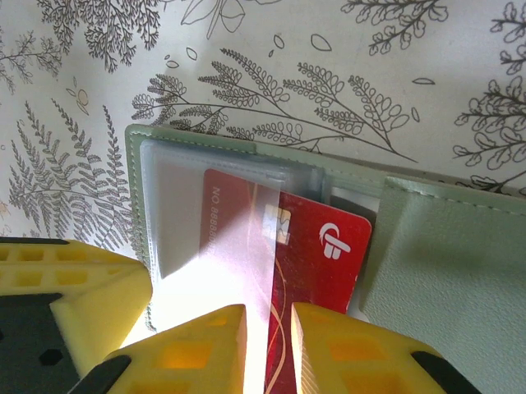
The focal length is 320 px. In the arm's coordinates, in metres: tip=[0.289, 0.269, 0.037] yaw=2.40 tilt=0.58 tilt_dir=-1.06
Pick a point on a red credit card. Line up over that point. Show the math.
Red credit card: at (325, 247)
Going straight down, the gripper lands at: (287, 300)
Gap right in the image ≈ 0.013 m
Gap up in the image ≈ 0.021 m
Image right, in the arm's axes = (cos(yaw), sin(yaw)) = (cos(2.40), sin(2.40)) = (-0.737, 0.675)
Image up, in the arm's axes = (-sin(yaw), cos(yaw)) = (-0.675, -0.737)
Move = gap right × image right + gap up × image up = 0.013 × (-0.737, 0.675) + 0.021 × (-0.675, -0.737) = (-0.024, -0.007) m
Goal = tip + move = (0.289, 0.269) + (-0.024, -0.007) = (0.265, 0.262) m
Length of the move = √((-0.024)² + (-0.007)²) = 0.025 m
Lined up before the move (within 0.02 m)? 0.025 ≥ 0.02, so no
